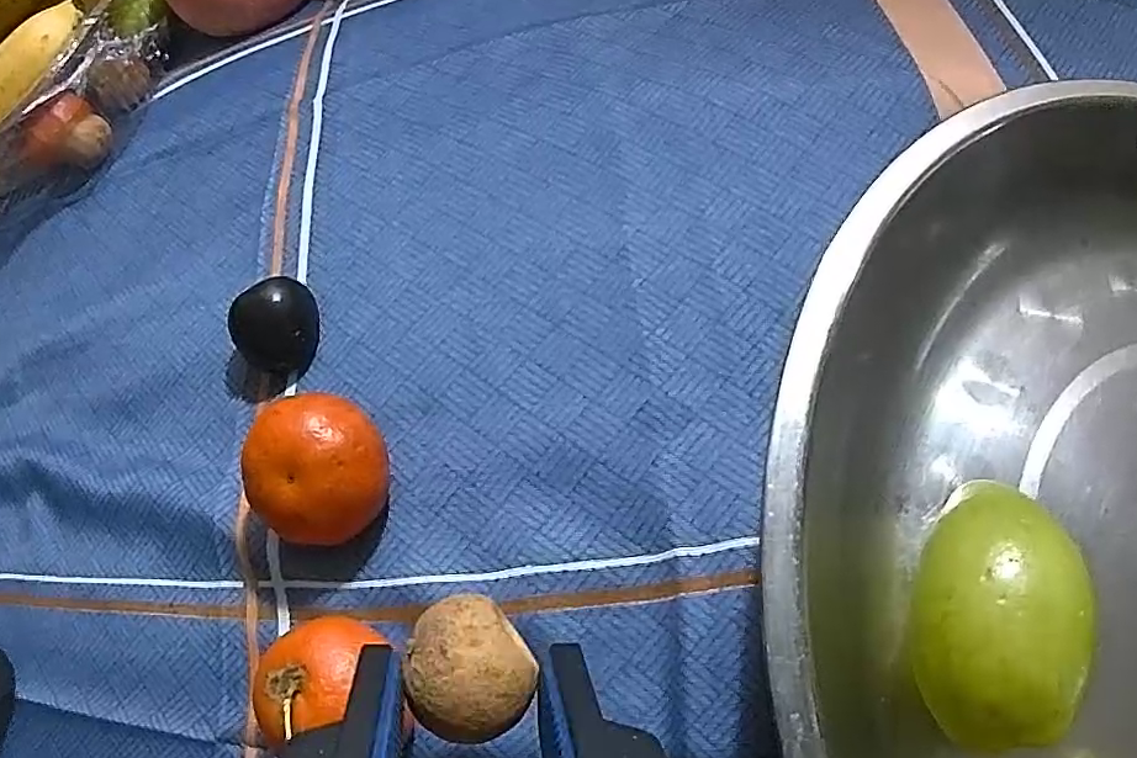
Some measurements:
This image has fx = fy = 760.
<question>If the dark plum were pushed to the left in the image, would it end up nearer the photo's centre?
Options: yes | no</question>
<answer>no</answer>
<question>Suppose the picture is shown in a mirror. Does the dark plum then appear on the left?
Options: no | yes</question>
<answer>no</answer>
